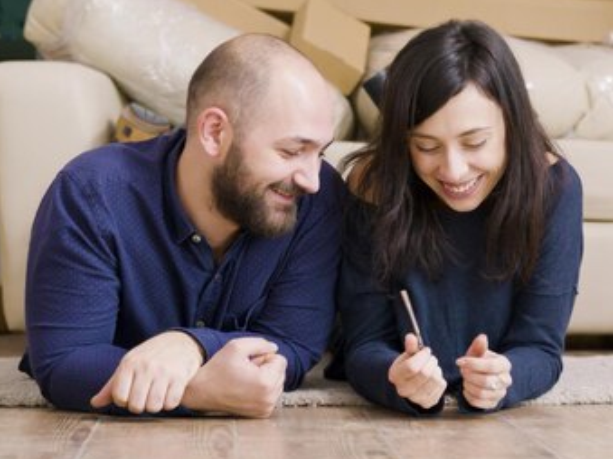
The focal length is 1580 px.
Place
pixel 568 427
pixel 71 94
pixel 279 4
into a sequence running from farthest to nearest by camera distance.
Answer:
pixel 279 4, pixel 71 94, pixel 568 427

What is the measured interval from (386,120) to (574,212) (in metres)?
0.32

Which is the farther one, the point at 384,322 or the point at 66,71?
the point at 66,71

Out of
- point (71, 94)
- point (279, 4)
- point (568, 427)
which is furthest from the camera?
point (279, 4)

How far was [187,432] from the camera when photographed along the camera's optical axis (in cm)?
196

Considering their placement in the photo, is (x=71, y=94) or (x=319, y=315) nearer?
(x=319, y=315)

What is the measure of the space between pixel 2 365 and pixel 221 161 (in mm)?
827

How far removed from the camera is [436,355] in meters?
2.28

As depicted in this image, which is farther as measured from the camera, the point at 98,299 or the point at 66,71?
the point at 66,71

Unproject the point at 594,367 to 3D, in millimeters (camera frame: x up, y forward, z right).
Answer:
(-238, 2687, 493)

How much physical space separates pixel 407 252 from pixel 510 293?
0.58 ft

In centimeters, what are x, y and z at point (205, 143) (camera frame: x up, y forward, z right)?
(12, 216, -14)

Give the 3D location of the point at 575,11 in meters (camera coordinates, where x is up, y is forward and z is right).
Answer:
(0.52, 3.72, 0.64)

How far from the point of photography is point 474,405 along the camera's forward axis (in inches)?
82.2

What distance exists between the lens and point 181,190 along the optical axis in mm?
2214

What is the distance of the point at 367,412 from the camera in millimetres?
2169

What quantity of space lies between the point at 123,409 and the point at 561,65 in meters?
1.60

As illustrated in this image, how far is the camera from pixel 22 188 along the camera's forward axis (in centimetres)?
308

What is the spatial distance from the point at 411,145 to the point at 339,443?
0.47 m

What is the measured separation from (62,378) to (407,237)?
1.66ft

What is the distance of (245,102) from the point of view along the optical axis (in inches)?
83.8

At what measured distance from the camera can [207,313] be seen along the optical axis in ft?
7.36

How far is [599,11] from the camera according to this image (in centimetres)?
373
